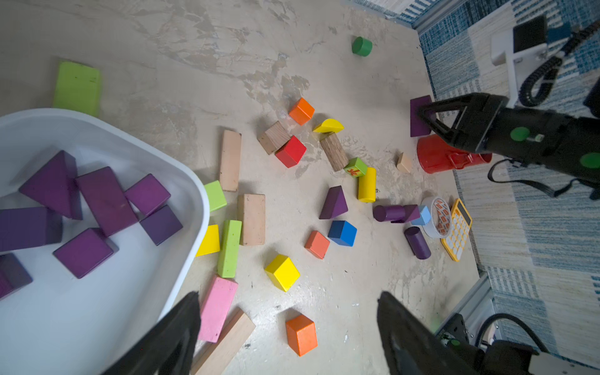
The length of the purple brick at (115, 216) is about 0.06 m.
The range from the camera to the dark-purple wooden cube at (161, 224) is 0.22 m.
